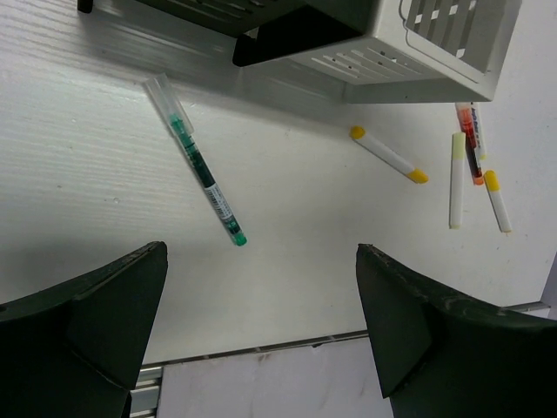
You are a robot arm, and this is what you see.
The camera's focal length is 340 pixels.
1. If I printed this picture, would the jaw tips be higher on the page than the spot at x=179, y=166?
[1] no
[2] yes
[1]
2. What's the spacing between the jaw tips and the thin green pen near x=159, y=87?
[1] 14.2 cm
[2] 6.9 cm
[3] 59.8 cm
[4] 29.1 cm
[1]
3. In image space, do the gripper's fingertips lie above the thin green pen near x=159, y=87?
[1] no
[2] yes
[1]
